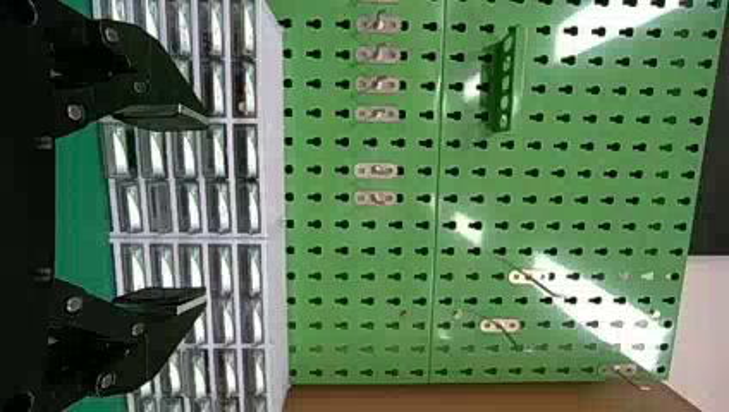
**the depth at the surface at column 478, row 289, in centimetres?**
80.0 cm

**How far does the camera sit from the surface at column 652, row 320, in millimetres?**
823 mm

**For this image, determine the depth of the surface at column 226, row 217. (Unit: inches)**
22.5 in

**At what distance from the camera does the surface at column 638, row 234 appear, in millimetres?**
787 mm

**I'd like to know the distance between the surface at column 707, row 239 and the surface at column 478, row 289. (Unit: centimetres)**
62.3 cm

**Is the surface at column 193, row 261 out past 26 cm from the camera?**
yes

